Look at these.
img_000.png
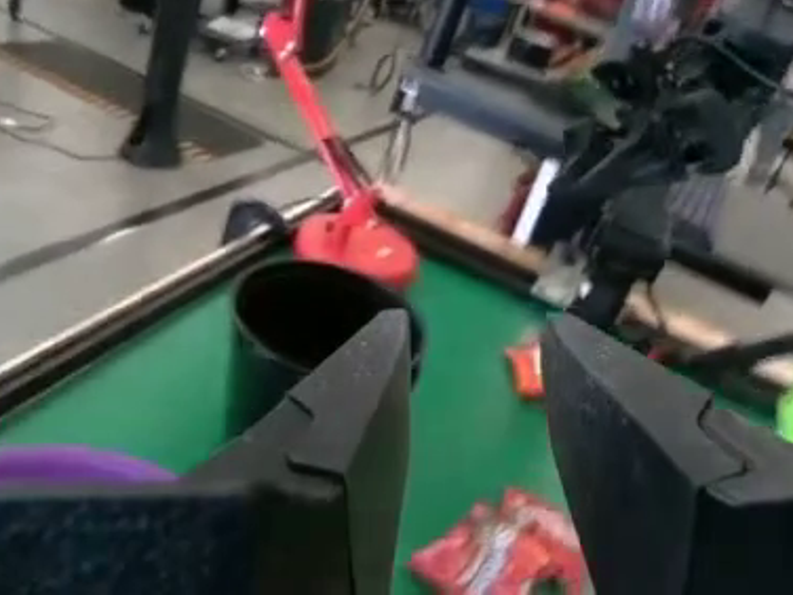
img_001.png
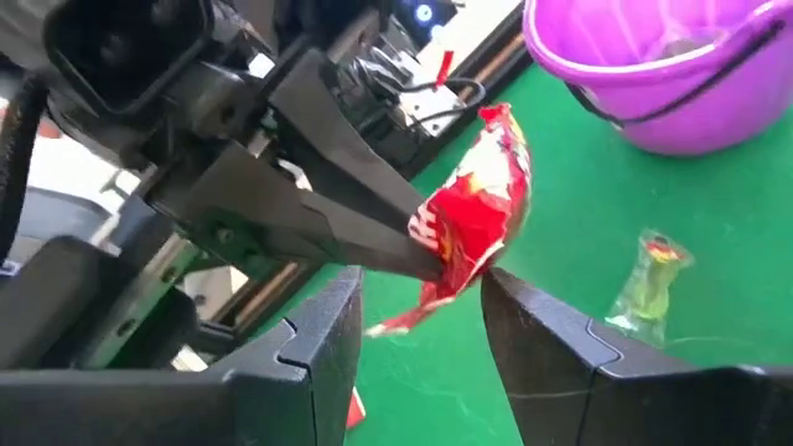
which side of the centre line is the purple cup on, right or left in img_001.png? Right
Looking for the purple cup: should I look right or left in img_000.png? Left
